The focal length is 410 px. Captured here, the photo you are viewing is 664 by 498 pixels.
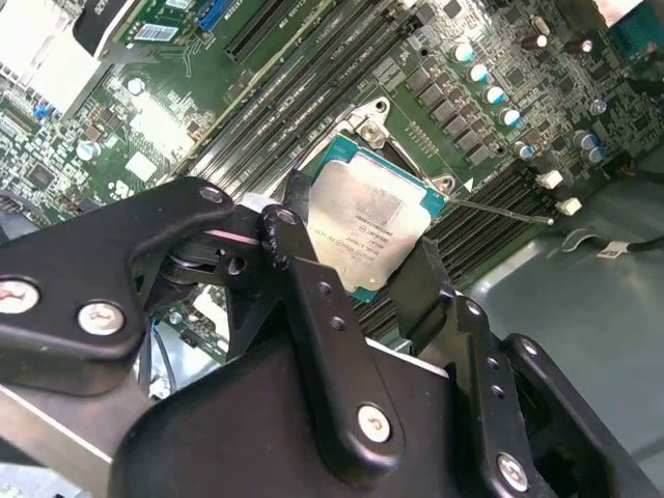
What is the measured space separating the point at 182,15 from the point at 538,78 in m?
0.17

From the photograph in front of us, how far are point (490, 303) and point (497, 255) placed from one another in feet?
0.10

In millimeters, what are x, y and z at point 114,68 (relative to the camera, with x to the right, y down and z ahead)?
(-109, -90, 205)

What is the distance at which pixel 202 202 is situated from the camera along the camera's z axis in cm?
9.9

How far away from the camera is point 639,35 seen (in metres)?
0.19

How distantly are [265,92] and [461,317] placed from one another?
152 millimetres

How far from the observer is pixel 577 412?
3.70 inches

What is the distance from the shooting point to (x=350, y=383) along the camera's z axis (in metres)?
0.07

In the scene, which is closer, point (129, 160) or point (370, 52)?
point (370, 52)

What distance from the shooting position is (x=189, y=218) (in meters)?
0.09

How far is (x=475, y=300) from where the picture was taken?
0.25 metres

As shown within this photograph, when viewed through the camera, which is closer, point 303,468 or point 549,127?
point 303,468

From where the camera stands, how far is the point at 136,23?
0.445ft

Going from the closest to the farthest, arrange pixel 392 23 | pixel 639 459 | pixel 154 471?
pixel 154 471, pixel 639 459, pixel 392 23

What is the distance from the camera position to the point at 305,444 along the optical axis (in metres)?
0.06

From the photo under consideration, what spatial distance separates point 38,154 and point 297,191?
0.18 meters

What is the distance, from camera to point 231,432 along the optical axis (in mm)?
58

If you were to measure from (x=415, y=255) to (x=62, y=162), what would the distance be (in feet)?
0.66

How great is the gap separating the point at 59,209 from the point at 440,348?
9.08 inches

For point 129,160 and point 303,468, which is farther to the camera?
point 129,160

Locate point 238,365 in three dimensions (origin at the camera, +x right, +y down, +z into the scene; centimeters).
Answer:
(-1.6, 2.0, 6.9)

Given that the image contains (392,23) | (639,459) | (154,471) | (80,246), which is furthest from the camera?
(392,23)

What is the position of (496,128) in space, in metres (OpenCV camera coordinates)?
(0.088, -0.063, 0.216)
